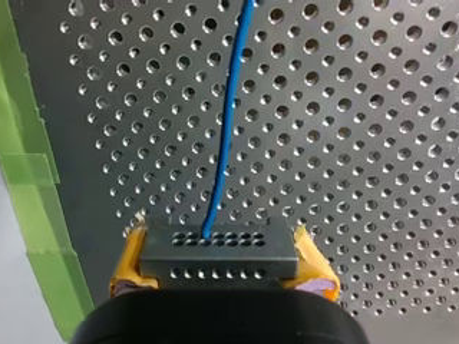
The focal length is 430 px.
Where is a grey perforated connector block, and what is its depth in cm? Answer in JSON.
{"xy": [247, 258], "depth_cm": 11.1}
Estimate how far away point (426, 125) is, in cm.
28.7
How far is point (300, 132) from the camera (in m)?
0.296
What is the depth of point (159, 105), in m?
0.293
